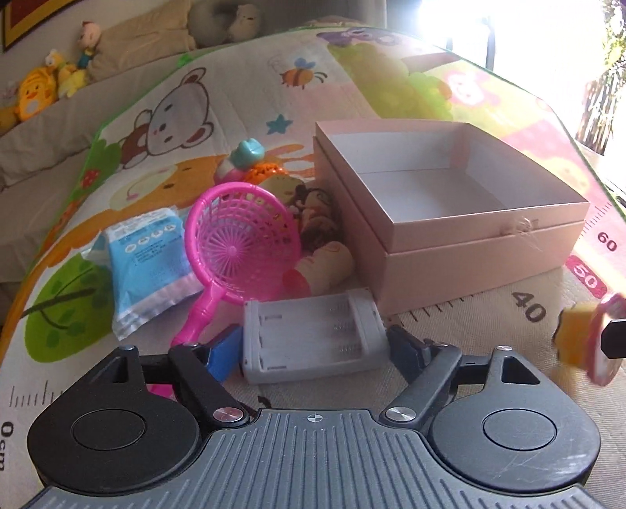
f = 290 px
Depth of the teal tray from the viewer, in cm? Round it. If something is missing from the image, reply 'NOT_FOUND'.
NOT_FOUND
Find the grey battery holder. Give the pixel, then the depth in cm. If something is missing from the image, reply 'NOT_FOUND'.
(x=313, y=333), 14 centimeters
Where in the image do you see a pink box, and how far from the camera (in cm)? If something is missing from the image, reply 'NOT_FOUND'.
(x=462, y=251), 15 centimeters
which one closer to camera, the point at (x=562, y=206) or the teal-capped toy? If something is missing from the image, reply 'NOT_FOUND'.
The point at (x=562, y=206).
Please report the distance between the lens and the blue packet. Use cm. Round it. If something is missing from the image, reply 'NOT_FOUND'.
16 centimeters.
